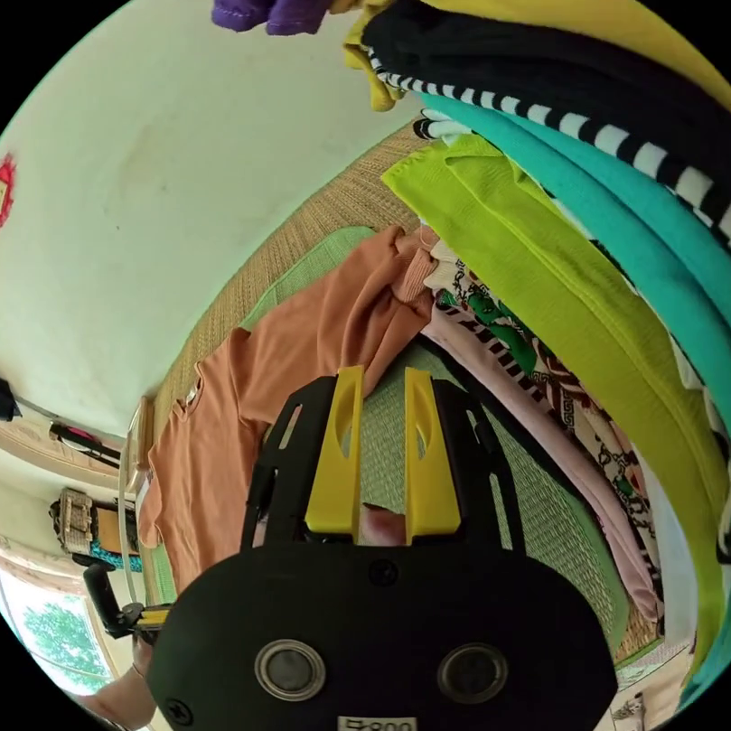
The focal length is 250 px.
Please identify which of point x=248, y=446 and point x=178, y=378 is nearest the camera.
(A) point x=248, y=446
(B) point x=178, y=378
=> (A) point x=248, y=446
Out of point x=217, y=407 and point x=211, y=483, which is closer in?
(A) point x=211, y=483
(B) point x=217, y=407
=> (A) point x=211, y=483
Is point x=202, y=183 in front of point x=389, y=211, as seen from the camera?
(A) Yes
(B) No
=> (B) No
